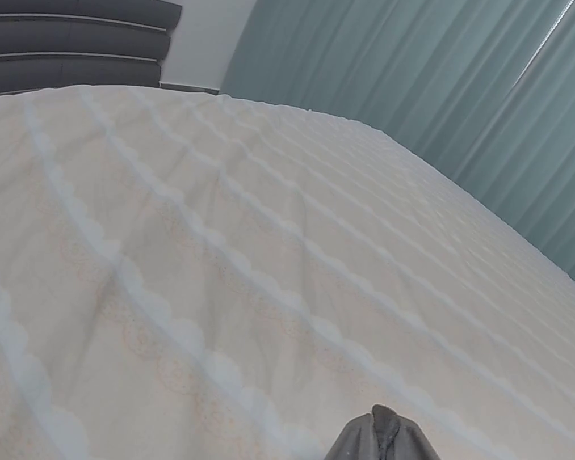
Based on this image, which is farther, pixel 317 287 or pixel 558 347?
pixel 558 347

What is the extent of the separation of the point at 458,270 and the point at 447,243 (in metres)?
0.07

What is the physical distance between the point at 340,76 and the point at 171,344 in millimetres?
1748

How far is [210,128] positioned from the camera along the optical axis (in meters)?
0.42

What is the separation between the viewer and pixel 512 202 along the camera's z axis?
3.737 ft

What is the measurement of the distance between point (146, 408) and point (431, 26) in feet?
5.73

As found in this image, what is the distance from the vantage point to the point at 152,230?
0.730ft

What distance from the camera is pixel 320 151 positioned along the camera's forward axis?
0.53 metres

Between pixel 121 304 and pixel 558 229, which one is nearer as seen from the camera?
pixel 121 304

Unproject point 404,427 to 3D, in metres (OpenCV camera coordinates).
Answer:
(0.032, 0.059, 0.071)

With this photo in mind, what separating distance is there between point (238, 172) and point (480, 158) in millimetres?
1320

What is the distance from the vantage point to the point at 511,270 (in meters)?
0.47

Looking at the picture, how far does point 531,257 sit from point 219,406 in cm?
88.4

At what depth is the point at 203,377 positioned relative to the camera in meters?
0.14

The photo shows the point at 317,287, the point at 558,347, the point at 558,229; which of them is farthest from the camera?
the point at 558,229

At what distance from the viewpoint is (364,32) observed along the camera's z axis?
145.3 cm

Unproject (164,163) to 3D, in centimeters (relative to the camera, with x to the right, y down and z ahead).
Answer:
(-12.7, -6.8, 30.5)

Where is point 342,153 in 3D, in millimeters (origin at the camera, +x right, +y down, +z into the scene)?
(103, -152, 577)

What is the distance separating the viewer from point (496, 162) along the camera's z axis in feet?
3.81

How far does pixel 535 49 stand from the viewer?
3.114ft

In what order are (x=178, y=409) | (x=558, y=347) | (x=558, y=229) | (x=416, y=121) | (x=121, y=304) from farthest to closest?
(x=416, y=121)
(x=558, y=229)
(x=558, y=347)
(x=121, y=304)
(x=178, y=409)

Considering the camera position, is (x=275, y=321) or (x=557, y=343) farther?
(x=557, y=343)

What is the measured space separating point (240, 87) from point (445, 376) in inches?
88.44
